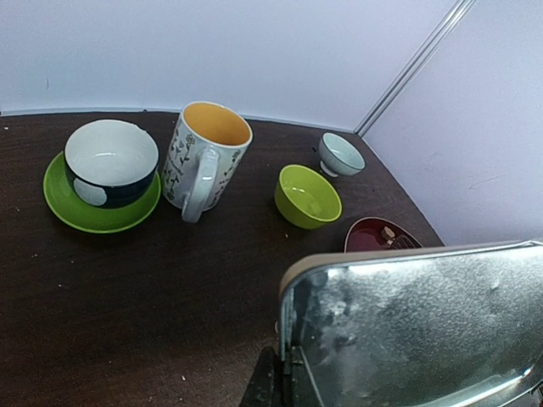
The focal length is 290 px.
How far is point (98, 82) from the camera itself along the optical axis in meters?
0.375

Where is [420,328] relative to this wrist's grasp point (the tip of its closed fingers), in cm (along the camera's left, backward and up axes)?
(-6.3, -1.8, 0.0)

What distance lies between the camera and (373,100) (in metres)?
0.828

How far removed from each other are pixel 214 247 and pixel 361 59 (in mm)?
604

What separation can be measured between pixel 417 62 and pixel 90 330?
38.45 inches

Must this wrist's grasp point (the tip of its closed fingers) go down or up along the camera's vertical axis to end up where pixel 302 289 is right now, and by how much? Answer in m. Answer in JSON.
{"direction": "up", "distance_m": 0.028}

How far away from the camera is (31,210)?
0.794 feet

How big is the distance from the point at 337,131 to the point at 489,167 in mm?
456

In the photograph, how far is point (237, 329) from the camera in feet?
0.968

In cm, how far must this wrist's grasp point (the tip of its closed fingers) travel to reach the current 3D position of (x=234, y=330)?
21.9

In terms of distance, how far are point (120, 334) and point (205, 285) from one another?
0.112 metres

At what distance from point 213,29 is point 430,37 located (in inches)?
26.16

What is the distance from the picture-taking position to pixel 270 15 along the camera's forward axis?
0.438 metres

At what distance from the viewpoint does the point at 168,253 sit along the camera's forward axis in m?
0.311

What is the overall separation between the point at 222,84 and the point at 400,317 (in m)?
0.537

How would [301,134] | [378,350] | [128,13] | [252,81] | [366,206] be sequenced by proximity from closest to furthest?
[378,350]
[128,13]
[252,81]
[366,206]
[301,134]

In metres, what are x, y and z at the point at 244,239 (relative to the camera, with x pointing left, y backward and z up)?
(0.046, -0.381, -0.037)

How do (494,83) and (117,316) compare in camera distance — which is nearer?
(117,316)

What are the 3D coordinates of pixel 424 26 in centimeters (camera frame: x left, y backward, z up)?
(-41.9, -62.8, 53.3)

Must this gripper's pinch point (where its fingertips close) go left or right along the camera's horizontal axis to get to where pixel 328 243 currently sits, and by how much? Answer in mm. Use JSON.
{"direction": "right", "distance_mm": 81}

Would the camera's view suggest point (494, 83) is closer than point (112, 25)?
No

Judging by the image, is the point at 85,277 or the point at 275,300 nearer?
the point at 85,277

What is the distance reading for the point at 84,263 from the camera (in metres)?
0.249

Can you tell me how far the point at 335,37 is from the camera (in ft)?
1.808

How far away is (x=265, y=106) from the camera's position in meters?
0.633

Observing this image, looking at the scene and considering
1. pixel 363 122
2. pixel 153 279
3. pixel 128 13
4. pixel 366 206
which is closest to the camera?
pixel 153 279

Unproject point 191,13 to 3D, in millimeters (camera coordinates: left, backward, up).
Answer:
(140, -367, 319)
